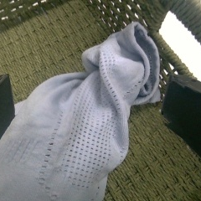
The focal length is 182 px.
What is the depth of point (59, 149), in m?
0.127
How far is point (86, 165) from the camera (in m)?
0.130
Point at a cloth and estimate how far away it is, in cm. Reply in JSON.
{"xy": [78, 138], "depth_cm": 13.4}
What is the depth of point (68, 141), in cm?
13.1
